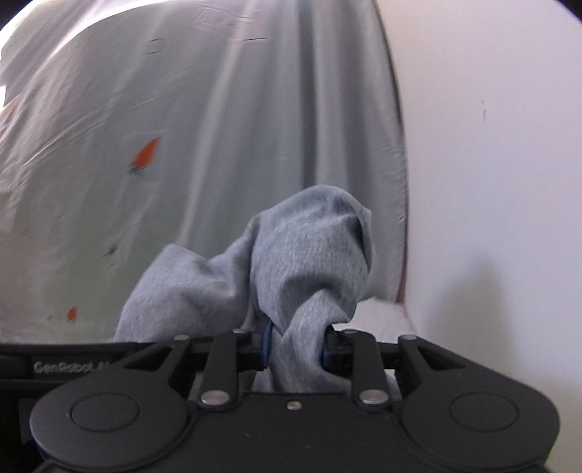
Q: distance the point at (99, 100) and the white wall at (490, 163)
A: 57.2 cm
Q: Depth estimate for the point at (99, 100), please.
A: 32.7 cm
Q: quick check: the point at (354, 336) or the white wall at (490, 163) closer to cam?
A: the point at (354, 336)
